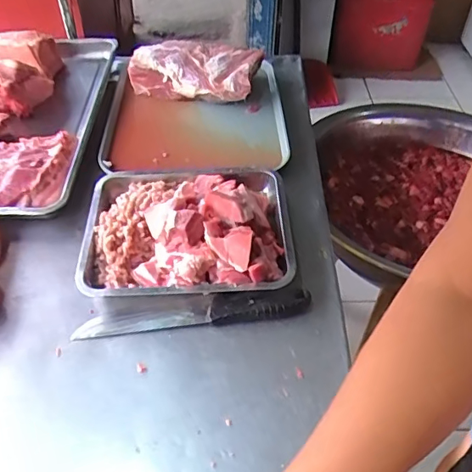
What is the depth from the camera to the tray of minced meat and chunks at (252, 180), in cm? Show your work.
Opposite edges: (81, 242), (292, 234)
Physical size parallel to the image plane ≈ 31.9 cm
Size in the image = √((292 − 81)² + (242 − 234)²) = 211 px
Focal length ≈ 500 px
Depth = focal length × physical size ÷ size in the image = 500 × 31.9 ÷ 211 = 75.6 cm
